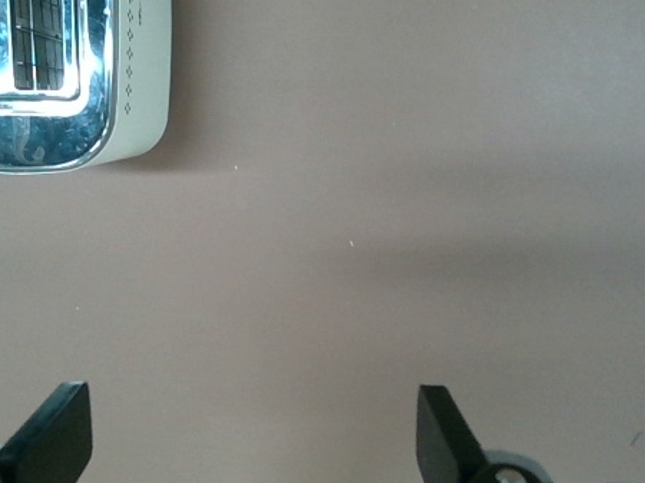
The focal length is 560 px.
Estimate the straight-line distance from the gripper tips to the toaster at column 26, row 7. 355 millimetres
